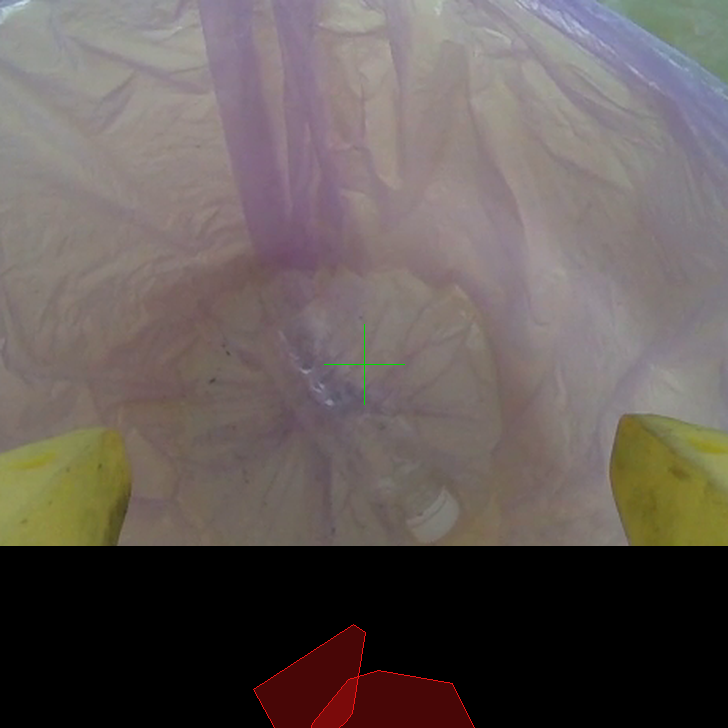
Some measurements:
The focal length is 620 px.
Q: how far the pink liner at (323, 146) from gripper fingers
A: Approximately 15.6 cm.
